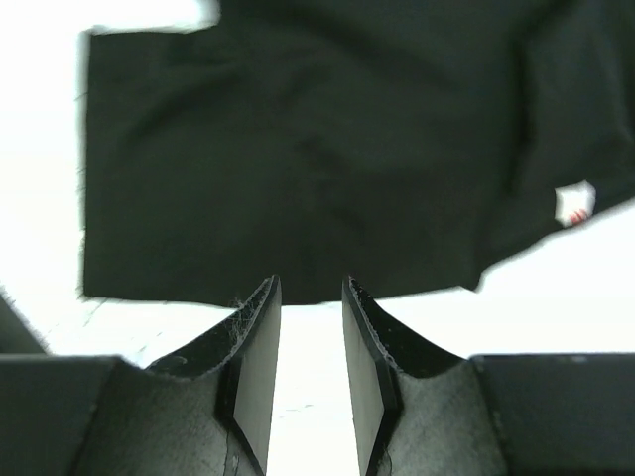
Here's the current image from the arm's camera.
<question>Given the gripper's current pointing direction, how far ahead of the fingertips is the black cloth at (387, 143) in cm?</question>
<answer>Approx. 12.5 cm.</answer>
<question>left or right for the black cloth at (387, 143)</question>
<answer>Right.</answer>
